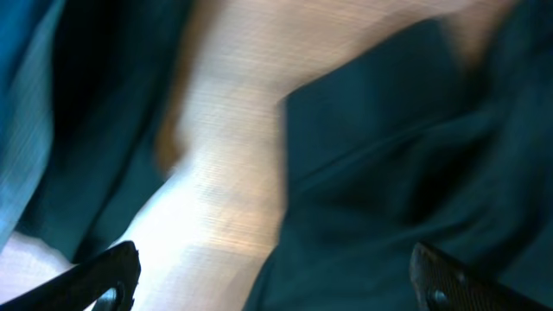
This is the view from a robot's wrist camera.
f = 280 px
L/R offset to the dark green corduroy garment at (419,143) - Right: 11.1 centimetres.
lateral correction for the black garment at (117,35) - Left: 8.4 centimetres.
axial distance tip to the dark green corduroy garment at (419,143) - 12.8 centimetres.
